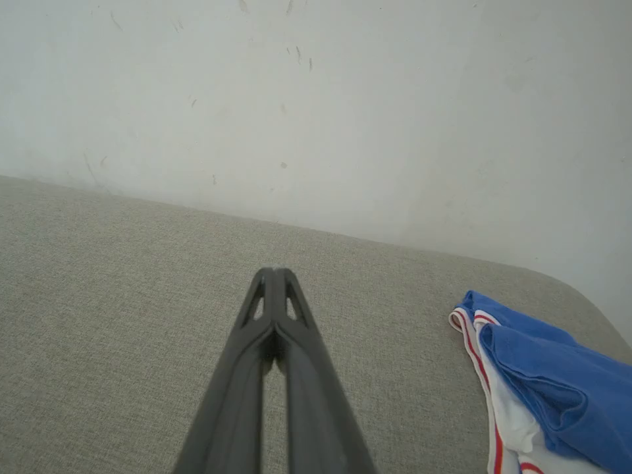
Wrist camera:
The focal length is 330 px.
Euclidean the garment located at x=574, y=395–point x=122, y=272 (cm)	37.0
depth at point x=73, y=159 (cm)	58.4
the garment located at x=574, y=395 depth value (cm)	21.6
